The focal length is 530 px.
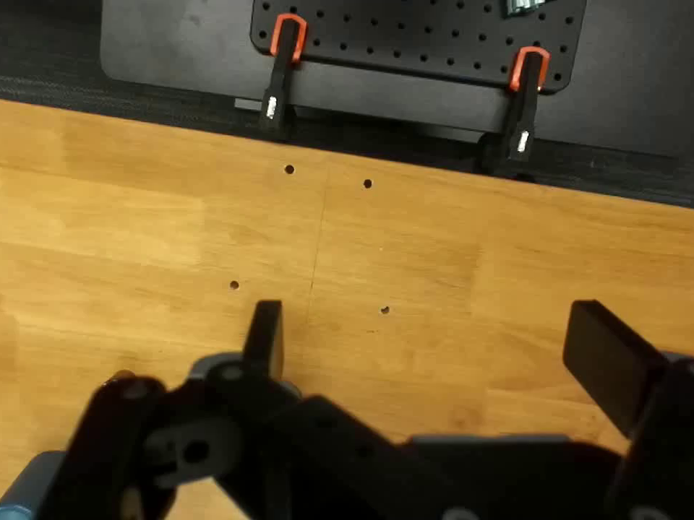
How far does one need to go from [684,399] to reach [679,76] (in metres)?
0.498

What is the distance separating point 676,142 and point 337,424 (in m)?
0.528

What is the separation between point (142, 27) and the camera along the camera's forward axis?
0.508 meters

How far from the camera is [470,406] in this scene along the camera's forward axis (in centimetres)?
56.8

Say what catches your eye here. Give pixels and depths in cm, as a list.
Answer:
- light wooden table [107,239]: 55.0 cm
- perforated black plate [419,37]: 49.5 cm

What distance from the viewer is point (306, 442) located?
0.281 ft

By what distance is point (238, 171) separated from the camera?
0.535 m

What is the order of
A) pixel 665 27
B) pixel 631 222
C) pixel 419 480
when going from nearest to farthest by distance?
pixel 419 480
pixel 665 27
pixel 631 222

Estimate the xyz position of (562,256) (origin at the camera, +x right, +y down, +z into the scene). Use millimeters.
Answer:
(217, -4, 541)

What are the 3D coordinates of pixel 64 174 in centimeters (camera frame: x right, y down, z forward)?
(-29.1, -8.8, 54.0)

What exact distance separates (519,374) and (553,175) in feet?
3.040

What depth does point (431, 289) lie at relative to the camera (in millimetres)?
550

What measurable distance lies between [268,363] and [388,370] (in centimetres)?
45.6

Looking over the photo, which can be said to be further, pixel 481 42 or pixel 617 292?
pixel 617 292

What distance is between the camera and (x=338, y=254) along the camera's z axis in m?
0.546

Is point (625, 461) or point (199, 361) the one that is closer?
point (625, 461)

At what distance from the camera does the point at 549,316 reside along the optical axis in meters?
0.551

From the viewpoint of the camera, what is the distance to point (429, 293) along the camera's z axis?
55.0cm
